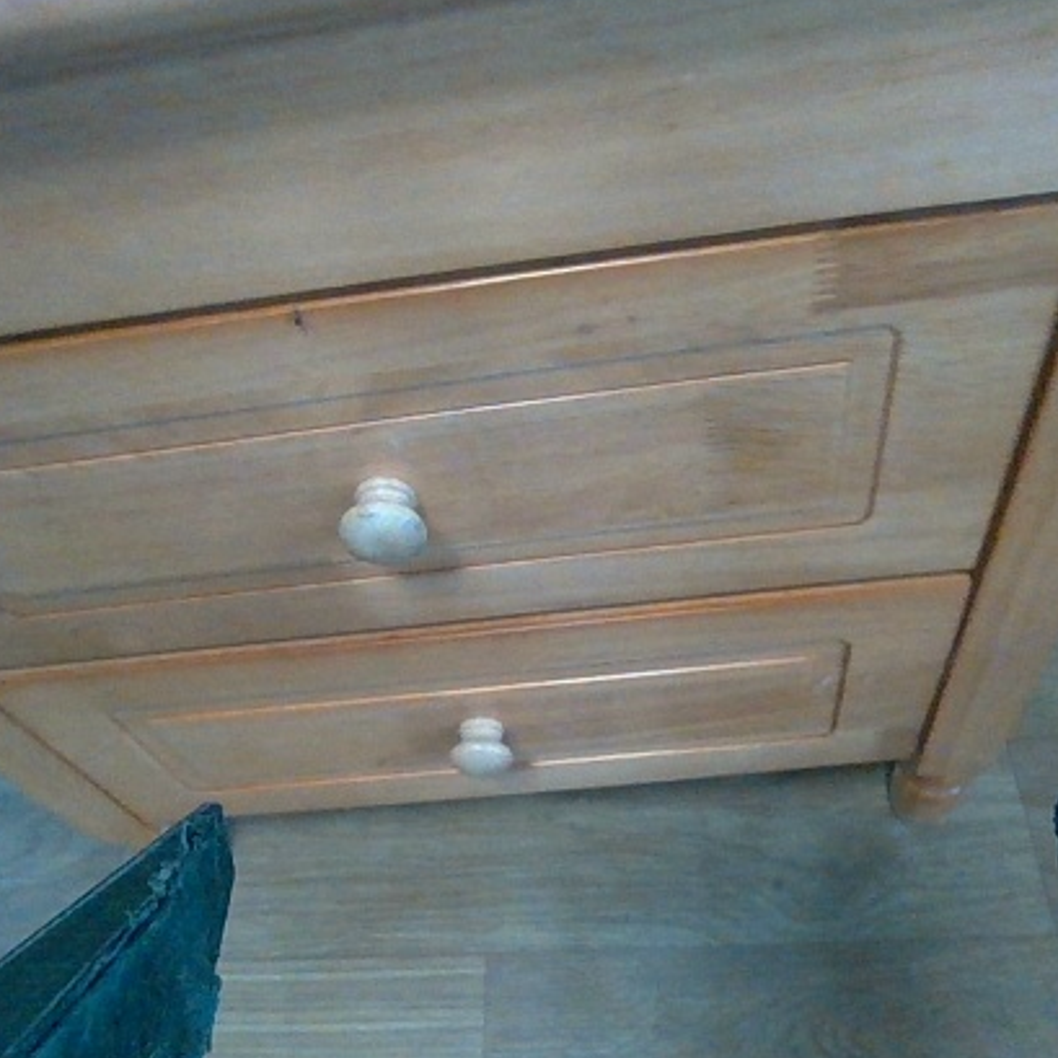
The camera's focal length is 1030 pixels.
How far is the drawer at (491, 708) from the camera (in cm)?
42.9
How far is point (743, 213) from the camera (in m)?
0.233
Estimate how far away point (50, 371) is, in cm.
26.6
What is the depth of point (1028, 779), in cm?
56.6
